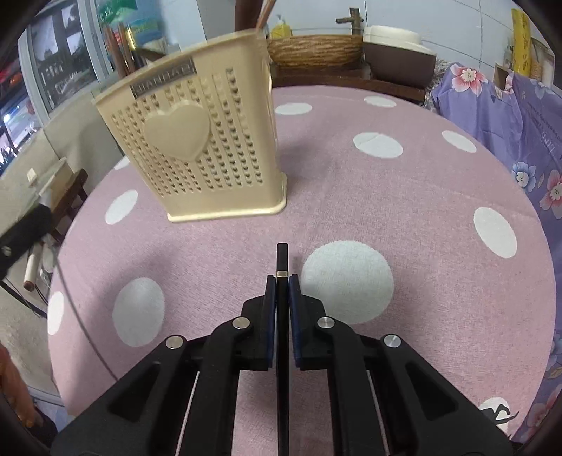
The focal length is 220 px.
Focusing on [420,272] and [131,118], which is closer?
[131,118]

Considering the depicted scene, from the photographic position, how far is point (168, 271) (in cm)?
17.8

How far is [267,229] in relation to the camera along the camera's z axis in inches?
7.58

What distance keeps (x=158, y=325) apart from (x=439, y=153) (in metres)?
0.390

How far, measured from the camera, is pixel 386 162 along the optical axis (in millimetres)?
231

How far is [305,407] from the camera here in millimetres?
99

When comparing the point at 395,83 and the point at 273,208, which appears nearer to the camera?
the point at 273,208

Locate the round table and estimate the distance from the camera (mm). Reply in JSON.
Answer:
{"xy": [386, 196], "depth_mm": 197}

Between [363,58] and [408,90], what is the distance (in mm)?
284

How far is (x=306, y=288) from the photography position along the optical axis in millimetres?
152

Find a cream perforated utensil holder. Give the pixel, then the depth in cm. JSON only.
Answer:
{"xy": [196, 151], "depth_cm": 14.8}

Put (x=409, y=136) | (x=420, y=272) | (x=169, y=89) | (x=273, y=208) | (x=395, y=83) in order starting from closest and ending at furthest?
(x=169, y=89) < (x=420, y=272) < (x=273, y=208) < (x=409, y=136) < (x=395, y=83)

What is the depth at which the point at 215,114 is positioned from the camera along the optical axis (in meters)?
0.127

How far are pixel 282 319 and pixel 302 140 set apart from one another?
244 mm

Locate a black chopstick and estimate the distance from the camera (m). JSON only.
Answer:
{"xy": [282, 257], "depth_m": 0.139}

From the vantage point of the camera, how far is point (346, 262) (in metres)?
0.161

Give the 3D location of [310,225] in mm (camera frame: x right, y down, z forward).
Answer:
(25, -1, 188)

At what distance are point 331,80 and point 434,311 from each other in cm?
67.6

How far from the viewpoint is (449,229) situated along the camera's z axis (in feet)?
0.527

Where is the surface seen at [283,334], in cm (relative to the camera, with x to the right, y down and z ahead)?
(0.1, 5.8, 10.6)
